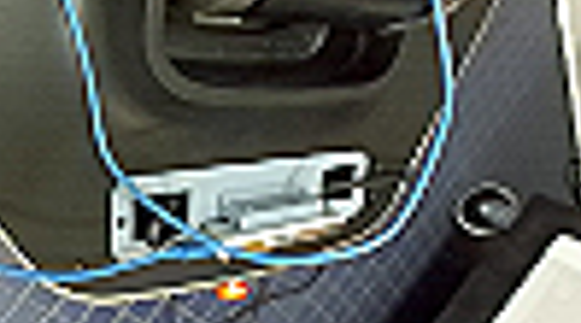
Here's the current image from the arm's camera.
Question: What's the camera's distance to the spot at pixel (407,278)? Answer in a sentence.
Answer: Its depth is about 128.1 centimetres.

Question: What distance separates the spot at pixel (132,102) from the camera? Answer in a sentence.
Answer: I'd estimate 28.5 centimetres.

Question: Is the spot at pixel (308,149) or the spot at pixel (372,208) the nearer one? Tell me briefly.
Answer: Should be the spot at pixel (308,149).

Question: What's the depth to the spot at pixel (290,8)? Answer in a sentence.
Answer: That's 27.5 centimetres.

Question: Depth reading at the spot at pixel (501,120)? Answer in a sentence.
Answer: It's 132.2 centimetres away.

